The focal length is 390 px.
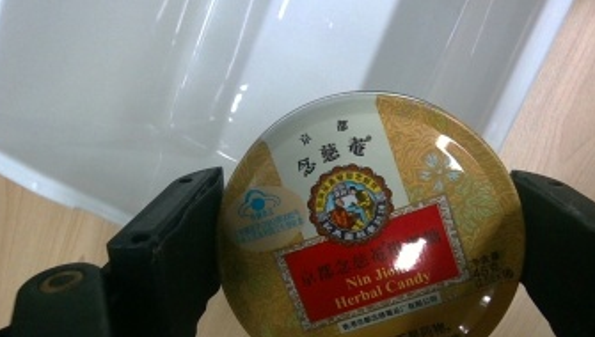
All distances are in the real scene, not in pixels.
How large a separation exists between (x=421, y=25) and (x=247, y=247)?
20.4 centimetres

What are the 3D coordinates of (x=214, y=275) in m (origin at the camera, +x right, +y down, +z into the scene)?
(-0.019, 0.025, 0.091)

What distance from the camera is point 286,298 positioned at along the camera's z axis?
0.09 metres

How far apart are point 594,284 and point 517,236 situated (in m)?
0.02

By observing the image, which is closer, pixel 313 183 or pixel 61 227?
pixel 313 183

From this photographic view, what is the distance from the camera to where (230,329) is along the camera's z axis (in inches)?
10.98

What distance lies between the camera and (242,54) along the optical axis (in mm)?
255

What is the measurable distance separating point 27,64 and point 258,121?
0.414 ft

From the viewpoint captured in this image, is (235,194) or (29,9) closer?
(235,194)

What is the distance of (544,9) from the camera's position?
0.11m

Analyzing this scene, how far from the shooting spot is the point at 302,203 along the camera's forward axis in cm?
8.3

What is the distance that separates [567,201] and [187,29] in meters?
0.24

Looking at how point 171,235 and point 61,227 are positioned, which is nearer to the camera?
point 171,235

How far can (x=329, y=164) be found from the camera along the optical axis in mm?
81

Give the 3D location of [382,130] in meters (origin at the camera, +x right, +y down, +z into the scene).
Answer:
(0.018, -0.008, 0.080)

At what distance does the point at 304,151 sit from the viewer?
8.2cm

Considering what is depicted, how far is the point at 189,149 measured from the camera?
26.8 centimetres
